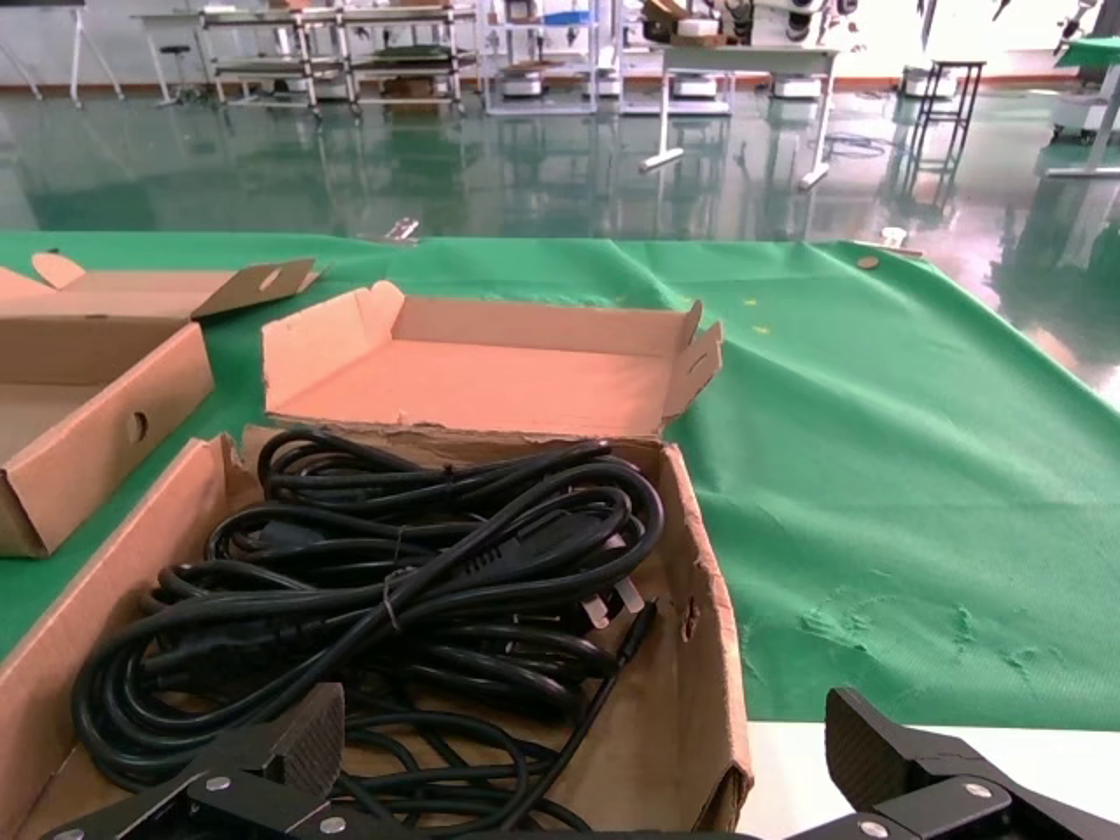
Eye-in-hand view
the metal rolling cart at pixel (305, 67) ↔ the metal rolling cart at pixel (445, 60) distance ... 1.072 m.
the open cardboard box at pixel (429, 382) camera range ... 0.461 m.
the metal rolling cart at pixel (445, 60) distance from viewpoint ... 4.722 m.
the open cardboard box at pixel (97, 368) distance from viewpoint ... 0.481 m.
